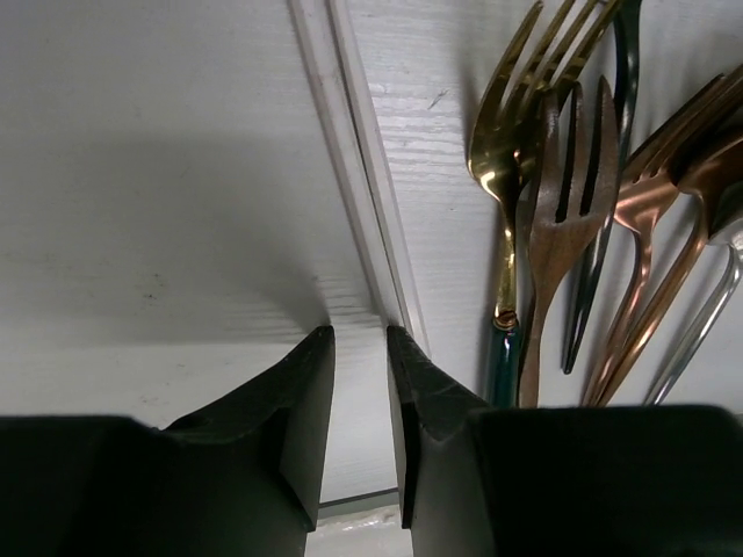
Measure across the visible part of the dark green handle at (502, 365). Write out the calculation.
Actual size ~ 1.2 cm
Edge pixels: (487, 364), (518, 367)
Size in pixels = sqrt((518 - 487)**2 + (367 - 364)**2) = 31 px
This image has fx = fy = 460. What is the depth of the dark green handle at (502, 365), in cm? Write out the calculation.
Depth = focal length * actual size / size in pixels = 460 * 1.2 / 31 = 17.8 cm
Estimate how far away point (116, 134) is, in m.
0.091
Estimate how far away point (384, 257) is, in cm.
13.4
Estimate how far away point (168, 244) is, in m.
0.111
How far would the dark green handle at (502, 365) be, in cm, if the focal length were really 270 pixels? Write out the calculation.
Depth = focal length * actual size / size in pixels = 270 * 1.2 / 31 = 10.5 cm
